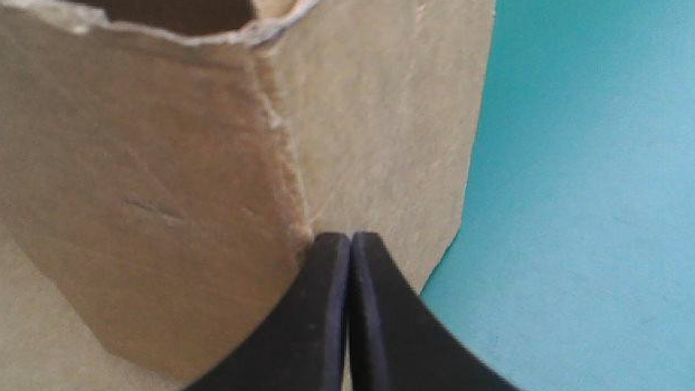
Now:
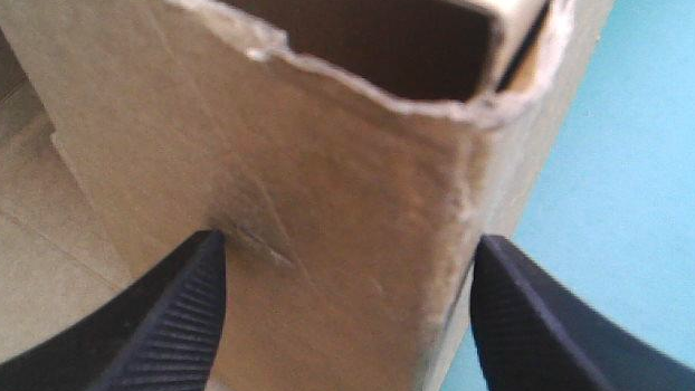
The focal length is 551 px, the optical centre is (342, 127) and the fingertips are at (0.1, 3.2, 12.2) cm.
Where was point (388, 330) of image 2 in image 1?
[270, 251]
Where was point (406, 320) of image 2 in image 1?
[278, 235]
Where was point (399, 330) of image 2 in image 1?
[277, 247]
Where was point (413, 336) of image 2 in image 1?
[289, 248]
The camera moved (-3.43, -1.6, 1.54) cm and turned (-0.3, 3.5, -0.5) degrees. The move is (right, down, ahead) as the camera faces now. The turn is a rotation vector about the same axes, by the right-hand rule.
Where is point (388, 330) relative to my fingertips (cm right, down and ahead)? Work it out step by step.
In image 1: (270, 251)
Lens distortion: small
Corrected for the turn = (270, 251) rotated by (0.3, -3.5, 0.5) degrees = (234, 248)
Disparity in x = 234 - 388 = -154 px
Pixels from centre = 234 - 342 = -108 px
Depth = (focal length · move right - pixels from centre · move ahead) / disparity = (551 · (-3.43) - (-108) · 1.54) / (-154) = (-1889.93 - (-166.32)) / (-154) = -1723.61 / (-154) = 11.2 cm
Right of the camera = (x - centre x) · depth / focal length = (388 - 342) · 11.2 / 551 = 0.9 cm
Down from the camera = (y - centre y) · depth / focal length = (330 - 127) · 11.2 / 551 = 4.1 cm
From the fingertips = (right, down, depth) - fingertips = (0.9, 4.1, 11.2) - (0.1, 3.2, 12.2) = (0.8, 0.9, -1.0) cm
Would the fingertips close on that exact spot? yes
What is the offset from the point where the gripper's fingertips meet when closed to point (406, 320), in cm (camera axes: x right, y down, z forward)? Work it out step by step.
In image 1: (278, 235)
Lens distortion: small
Corrected for the turn = (278, 235) rotated by (0.3, -3.5, 0.5) degrees = (243, 232)
Disparity in x = 243 - 406 = -163 px
Pixels from centre = 243 - 342 = -99 px
Depth = (focal length · move right - pixels from centre · move ahead) / disparity = (551 · (-3.43) - (-99) · 1.54) / (-163) = (-1889.93 - (-152.46)) / (-163) = -1737.47 / (-163) = 10.7 cm
Right of the camera = (x - centre x) · depth / focal length = (406 - 342) · 10.7 / 551 = 1.2 cm
Down from the camera = (y - centre y) · depth / focal length = (320 - 127) · 10.7 / 551 = 3.7 cm
From the fingertips = (right, down, depth) - fingertips = (1.2, 3.7, 10.7) - (0.1, 3.2, 12.2) = (1.1, 0.5, -1.5) cm
Would the fingertips close on that exact spot? yes
